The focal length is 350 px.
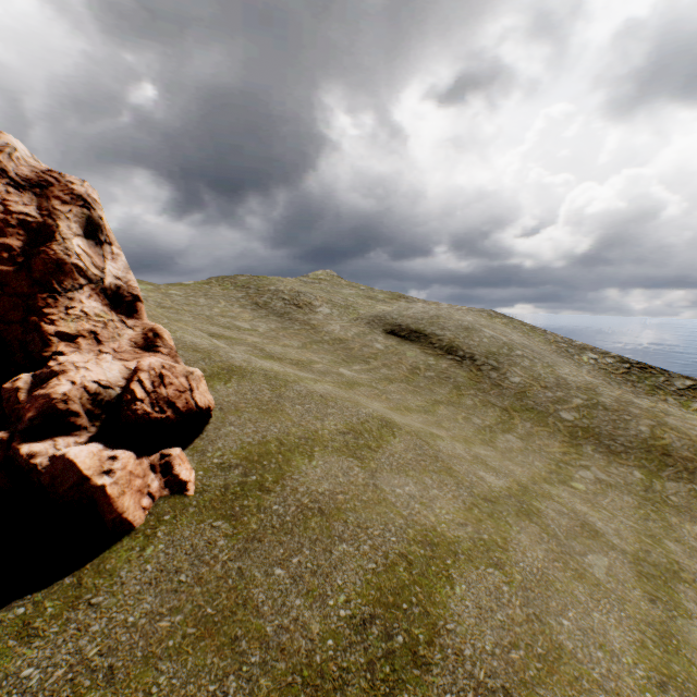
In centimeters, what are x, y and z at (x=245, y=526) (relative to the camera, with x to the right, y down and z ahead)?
(-154, 266, 520)

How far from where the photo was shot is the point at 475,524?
22.6 ft

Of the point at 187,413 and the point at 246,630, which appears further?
the point at 187,413

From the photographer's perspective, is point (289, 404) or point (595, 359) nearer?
point (289, 404)

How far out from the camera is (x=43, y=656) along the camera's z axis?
11.6 ft

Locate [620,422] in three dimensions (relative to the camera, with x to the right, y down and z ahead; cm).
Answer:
(1444, 391, 1852)

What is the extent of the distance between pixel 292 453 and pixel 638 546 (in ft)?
33.9

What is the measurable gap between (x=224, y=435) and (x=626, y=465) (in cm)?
1789

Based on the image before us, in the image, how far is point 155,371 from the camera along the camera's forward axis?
6.02 metres

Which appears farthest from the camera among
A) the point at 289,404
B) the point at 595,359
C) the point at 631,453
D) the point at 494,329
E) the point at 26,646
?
the point at 595,359

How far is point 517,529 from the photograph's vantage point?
7.46 m

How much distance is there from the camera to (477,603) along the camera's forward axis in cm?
496

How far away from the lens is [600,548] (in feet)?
28.7

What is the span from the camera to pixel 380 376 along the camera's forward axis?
20.8m

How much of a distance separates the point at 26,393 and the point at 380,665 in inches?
252

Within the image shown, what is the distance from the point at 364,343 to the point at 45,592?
22491 millimetres

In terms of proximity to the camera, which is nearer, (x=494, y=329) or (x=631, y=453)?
(x=631, y=453)

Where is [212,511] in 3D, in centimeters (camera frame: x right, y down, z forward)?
(-206, 247, 529)

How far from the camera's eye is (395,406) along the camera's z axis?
16406mm

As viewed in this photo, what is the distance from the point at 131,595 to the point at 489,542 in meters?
5.67

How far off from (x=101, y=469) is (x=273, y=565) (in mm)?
2705

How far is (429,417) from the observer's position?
1638 cm

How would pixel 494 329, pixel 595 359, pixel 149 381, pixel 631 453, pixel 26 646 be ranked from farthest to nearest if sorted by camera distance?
pixel 595 359 > pixel 494 329 > pixel 631 453 > pixel 149 381 > pixel 26 646
